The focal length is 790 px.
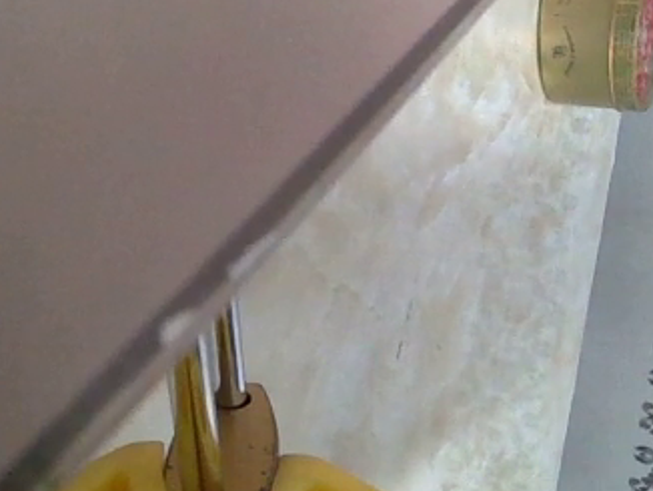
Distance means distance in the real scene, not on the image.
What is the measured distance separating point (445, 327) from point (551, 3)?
0.148 m

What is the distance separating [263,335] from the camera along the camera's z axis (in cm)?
20.1

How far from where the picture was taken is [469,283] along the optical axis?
1.111ft

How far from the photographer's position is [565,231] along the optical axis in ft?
1.546

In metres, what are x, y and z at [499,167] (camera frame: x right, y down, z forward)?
(0.072, -0.033, 0.344)

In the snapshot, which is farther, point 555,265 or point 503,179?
point 555,265

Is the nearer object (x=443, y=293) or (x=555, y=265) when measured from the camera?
(x=443, y=293)

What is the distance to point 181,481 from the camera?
0.083 metres

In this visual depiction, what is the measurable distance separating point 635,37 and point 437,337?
151 mm

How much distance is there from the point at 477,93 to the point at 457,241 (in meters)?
0.057

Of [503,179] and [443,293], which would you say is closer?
[443,293]

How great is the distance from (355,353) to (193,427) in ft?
0.560

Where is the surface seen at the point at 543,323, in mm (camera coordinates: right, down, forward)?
(119, 43, 462)

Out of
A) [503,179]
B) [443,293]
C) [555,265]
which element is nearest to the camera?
[443,293]

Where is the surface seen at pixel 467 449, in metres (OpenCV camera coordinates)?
(0.064, 0.094, 0.379)

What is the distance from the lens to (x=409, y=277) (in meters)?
0.280

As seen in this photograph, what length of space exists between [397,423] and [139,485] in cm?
22.3

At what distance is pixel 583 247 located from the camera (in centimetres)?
52.3

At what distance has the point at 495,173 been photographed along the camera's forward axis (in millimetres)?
343

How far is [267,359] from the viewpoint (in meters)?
0.205

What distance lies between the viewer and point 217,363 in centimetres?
8.8

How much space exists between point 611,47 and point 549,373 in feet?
0.733

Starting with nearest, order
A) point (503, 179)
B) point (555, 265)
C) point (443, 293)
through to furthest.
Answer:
point (443, 293), point (503, 179), point (555, 265)
